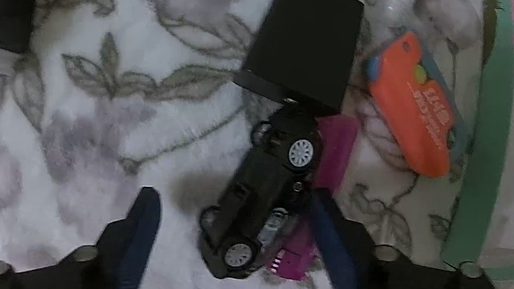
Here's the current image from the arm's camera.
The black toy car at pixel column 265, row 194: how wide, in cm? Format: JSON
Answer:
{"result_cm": 2.9}
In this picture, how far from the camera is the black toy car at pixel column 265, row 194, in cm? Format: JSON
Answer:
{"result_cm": 10.8}
